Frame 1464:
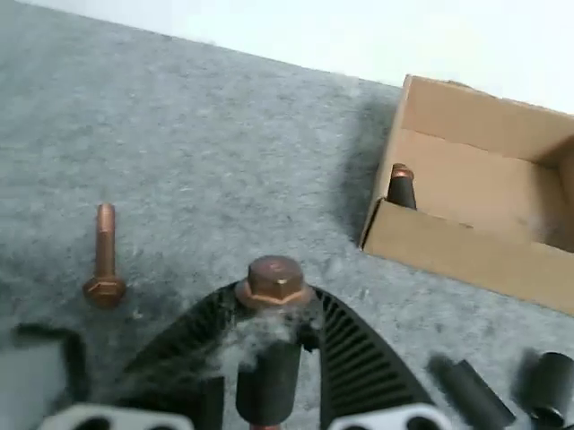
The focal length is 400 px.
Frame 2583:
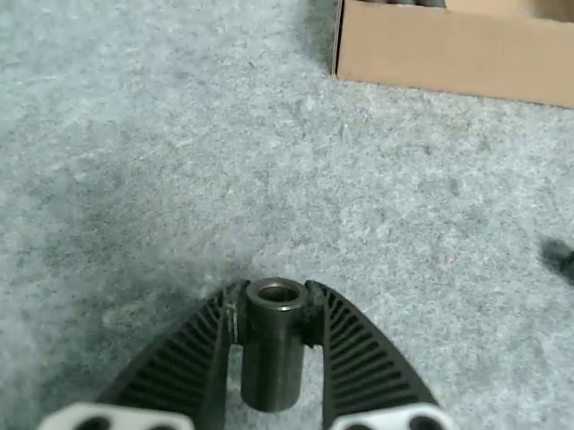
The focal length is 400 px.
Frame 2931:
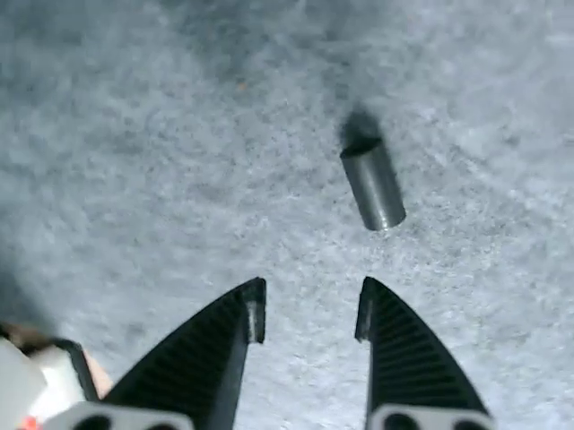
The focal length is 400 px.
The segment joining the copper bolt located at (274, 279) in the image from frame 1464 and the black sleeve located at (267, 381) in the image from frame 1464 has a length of 1.1 inches.
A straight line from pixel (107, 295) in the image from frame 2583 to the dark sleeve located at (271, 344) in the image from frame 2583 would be 3.7 inches long.
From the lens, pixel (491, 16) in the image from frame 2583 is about 7.4 inches away.
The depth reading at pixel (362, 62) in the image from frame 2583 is 8.8 inches.
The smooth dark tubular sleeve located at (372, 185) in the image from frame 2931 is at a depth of 6.1 inches.
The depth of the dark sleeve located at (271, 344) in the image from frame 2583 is 4.3 inches.
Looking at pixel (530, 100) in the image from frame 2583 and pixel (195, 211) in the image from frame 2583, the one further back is pixel (530, 100) in the image from frame 2583.
